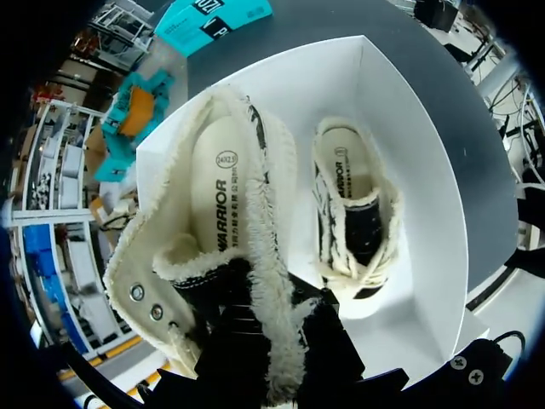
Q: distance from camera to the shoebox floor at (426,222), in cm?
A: 14.7
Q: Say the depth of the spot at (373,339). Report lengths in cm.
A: 19.8
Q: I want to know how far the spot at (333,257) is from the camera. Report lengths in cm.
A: 17.5
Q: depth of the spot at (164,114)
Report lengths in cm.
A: 126.1
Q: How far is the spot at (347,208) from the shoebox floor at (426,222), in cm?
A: 9.9
